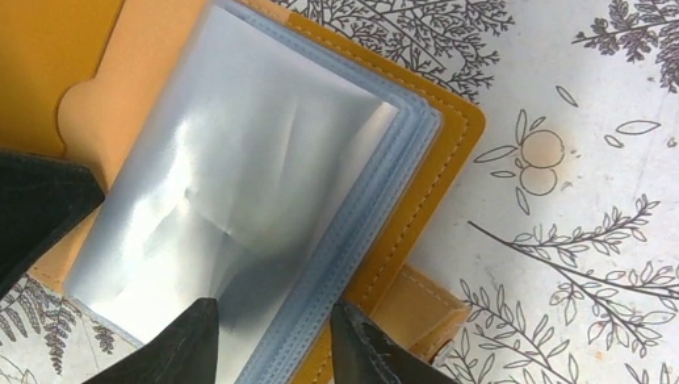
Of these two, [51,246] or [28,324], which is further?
[28,324]

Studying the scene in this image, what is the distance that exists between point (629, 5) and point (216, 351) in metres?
0.131

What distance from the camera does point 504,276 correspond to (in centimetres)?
15.0

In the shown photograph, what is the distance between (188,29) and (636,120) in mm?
115

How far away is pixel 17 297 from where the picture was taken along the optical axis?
0.551ft

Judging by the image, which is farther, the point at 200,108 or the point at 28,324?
the point at 28,324

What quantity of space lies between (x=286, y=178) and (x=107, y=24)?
2.64 inches

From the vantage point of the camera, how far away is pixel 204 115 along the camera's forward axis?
0.147 metres

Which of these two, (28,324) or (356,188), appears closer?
(356,188)

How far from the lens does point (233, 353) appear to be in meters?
0.148

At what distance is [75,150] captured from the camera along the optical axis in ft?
0.523

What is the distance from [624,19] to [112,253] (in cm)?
14.4

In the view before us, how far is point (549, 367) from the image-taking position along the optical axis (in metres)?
0.148

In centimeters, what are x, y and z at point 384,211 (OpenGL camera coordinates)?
(1.1, -0.5, -14.4)

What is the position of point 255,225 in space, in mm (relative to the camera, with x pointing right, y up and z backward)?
(-22, -9, -146)

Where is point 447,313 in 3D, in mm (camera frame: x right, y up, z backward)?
(27, -31, -147)

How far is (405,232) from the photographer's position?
148 millimetres

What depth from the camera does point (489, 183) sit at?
15.2cm

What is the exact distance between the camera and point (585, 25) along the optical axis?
15.0 centimetres

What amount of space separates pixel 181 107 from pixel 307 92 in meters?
0.034
